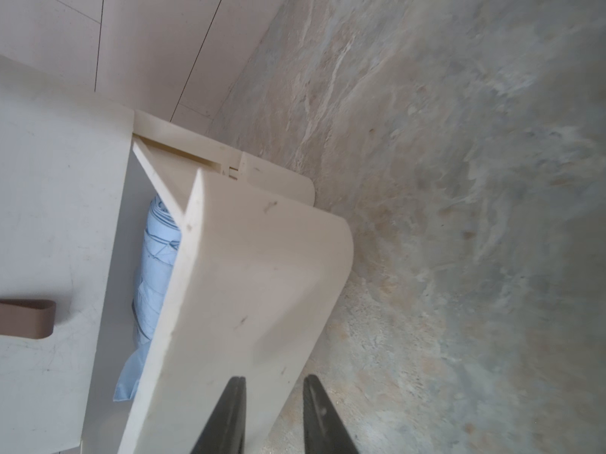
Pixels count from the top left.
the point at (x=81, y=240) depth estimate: 14 cm
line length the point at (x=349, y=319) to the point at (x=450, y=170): 12 cm
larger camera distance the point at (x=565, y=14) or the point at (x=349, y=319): the point at (x=349, y=319)
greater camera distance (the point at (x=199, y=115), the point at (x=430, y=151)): the point at (x=199, y=115)
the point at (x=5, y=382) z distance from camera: 14 cm
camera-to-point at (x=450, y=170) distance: 17 cm
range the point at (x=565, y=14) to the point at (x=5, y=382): 37 cm
